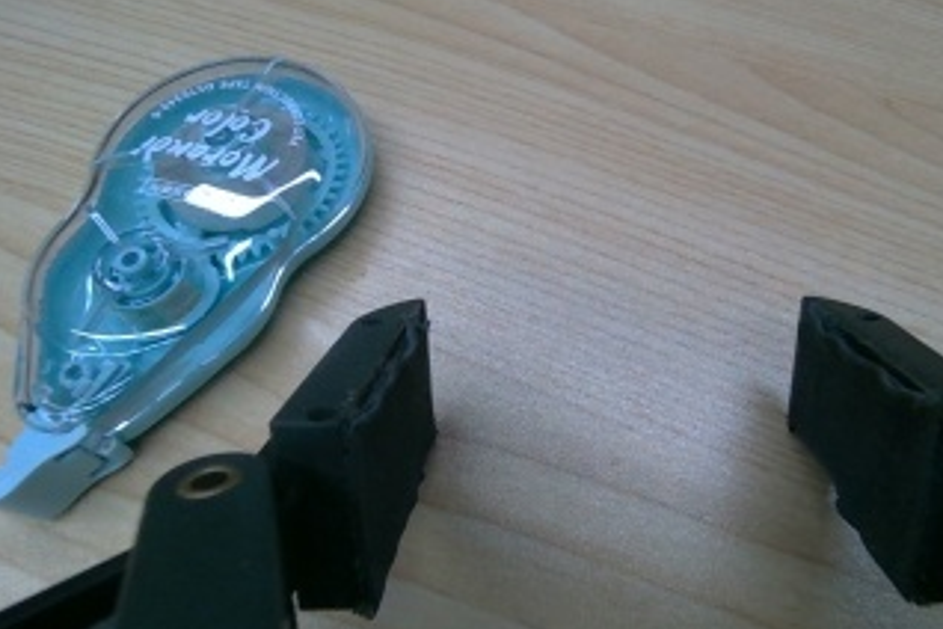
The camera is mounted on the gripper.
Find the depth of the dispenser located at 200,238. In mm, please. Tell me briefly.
Seen from the camera, the dispenser located at 200,238 lies at a depth of 118 millimetres.

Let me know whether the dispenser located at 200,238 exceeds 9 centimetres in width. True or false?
False

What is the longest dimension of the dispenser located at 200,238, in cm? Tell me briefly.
The longest measurement of the dispenser located at 200,238 is around 8.4 centimetres.

